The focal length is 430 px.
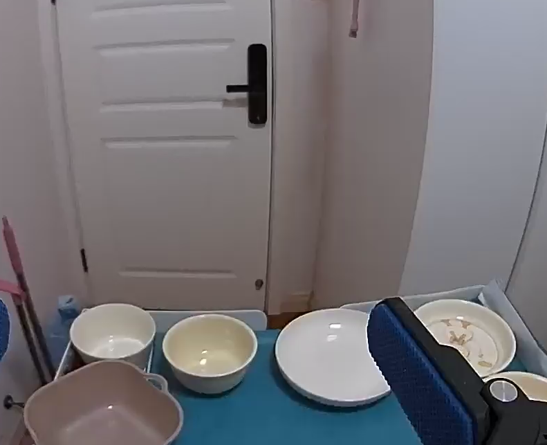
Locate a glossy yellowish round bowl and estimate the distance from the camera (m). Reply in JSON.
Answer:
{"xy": [209, 352], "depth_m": 0.609}

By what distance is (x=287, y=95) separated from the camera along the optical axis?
152.6 centimetres

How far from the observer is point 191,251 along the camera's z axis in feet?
5.84

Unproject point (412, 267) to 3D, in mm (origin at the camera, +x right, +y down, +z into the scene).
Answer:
(296, 97, 866)

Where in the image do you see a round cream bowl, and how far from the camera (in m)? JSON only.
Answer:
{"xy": [113, 333], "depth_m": 0.611}

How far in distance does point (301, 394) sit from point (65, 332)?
2.738 ft

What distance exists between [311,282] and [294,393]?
1.35 m

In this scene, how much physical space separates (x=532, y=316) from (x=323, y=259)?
33.96 inches

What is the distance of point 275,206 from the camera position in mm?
1720

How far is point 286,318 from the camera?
1.93 meters

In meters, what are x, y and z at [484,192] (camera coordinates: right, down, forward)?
(0.443, -0.051, 0.808)

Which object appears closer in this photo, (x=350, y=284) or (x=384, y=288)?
(x=384, y=288)

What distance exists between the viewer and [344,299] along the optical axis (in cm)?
134.6

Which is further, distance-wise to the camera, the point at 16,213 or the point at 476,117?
the point at 16,213

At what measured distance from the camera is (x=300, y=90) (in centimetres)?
152.4

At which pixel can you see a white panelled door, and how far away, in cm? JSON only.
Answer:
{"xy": [163, 30], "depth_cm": 137.5}

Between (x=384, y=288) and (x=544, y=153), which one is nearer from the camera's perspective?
(x=544, y=153)

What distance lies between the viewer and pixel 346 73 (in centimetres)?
124.3

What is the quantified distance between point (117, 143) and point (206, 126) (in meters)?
0.35

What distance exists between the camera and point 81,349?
53.3 cm
